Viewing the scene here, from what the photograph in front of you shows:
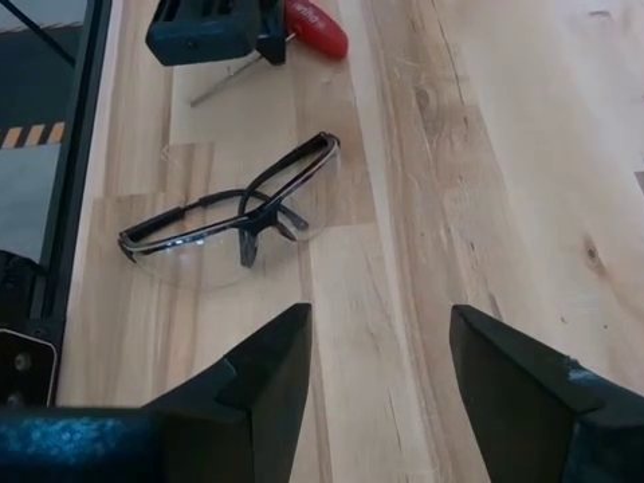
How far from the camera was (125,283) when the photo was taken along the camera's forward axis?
257mm

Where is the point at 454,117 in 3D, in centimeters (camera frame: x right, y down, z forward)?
(9.4, -8.8, 30.2)

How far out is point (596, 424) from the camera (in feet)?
0.173

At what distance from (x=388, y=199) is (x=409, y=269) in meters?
0.049

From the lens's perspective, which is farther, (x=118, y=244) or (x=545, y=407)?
(x=118, y=244)

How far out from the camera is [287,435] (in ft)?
0.260

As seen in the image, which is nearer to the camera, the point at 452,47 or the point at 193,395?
the point at 193,395

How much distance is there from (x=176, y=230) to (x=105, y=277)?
0.048m

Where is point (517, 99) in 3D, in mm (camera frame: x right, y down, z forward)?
(142, -103, 307)

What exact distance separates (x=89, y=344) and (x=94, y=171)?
0.380 feet

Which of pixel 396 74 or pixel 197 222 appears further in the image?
pixel 396 74

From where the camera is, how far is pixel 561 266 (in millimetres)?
252

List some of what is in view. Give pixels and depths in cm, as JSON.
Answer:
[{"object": "red handle", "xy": [318, 31], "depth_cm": 32.1}]

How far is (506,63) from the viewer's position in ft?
1.058

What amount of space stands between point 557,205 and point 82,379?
0.975ft

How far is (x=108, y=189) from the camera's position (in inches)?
11.22

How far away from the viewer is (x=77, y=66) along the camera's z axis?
1.088 ft

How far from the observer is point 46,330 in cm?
24.3
